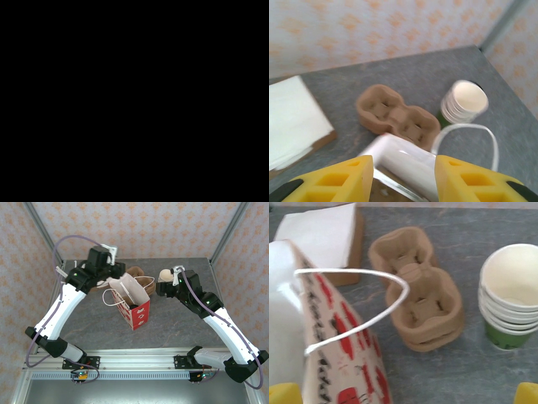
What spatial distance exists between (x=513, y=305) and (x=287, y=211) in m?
0.77

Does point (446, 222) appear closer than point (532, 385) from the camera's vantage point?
No

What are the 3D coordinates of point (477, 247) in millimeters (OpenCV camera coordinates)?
(157, -117, 529)

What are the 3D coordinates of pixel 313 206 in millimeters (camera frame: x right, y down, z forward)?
(-276, -299, 770)

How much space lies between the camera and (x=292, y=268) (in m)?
0.29

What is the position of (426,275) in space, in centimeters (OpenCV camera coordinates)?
(3.6, -4.4, 40.0)

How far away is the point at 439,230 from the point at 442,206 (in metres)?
0.09

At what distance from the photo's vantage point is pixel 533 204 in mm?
543

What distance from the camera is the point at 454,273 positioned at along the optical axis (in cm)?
50.9

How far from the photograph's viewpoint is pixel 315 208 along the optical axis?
0.76 meters

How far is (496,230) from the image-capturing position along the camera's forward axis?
0.54 m

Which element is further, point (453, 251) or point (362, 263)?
point (362, 263)

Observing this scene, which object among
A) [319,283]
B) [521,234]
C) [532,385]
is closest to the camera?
[532,385]

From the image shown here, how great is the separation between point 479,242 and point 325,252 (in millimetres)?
335

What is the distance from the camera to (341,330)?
0.28m

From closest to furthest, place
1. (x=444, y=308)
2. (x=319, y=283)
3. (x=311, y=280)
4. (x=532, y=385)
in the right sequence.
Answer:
(x=532, y=385) → (x=311, y=280) → (x=319, y=283) → (x=444, y=308)

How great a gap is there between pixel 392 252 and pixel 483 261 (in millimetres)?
188

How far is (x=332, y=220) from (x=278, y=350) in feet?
1.15

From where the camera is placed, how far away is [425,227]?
596mm

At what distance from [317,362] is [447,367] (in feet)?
0.90

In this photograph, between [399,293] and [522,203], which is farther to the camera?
[522,203]

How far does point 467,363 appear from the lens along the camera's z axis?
0.41 metres

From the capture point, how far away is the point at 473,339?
16.98 inches
